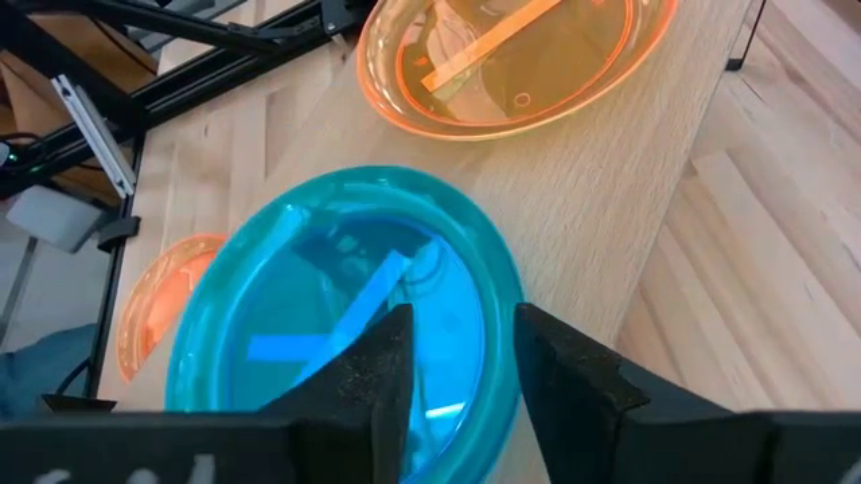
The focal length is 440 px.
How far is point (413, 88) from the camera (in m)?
0.230
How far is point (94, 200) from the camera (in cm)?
85.8
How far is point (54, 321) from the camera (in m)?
1.687
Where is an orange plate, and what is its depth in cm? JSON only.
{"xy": [166, 284], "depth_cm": 45.0}
